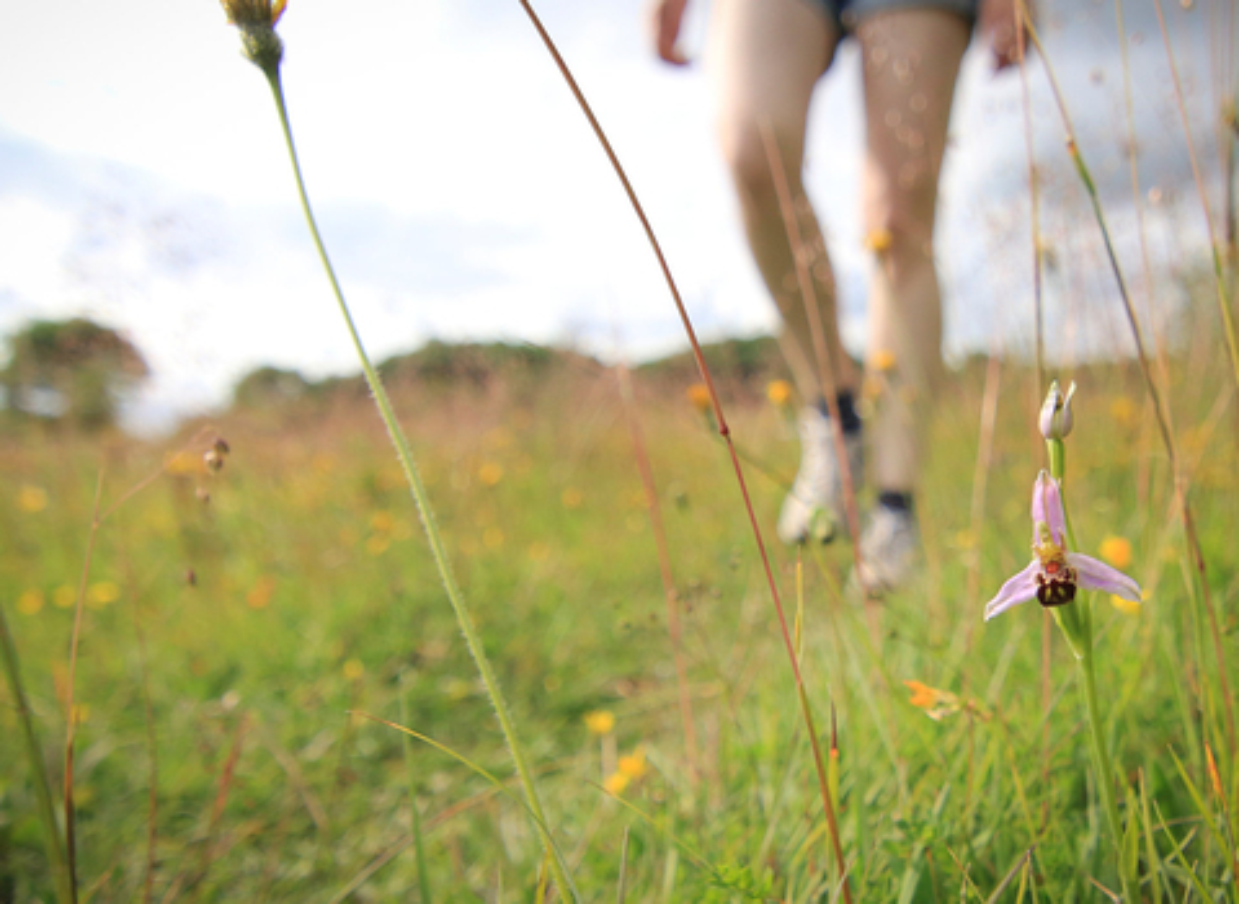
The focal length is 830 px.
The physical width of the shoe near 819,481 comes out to 3.4 inches.
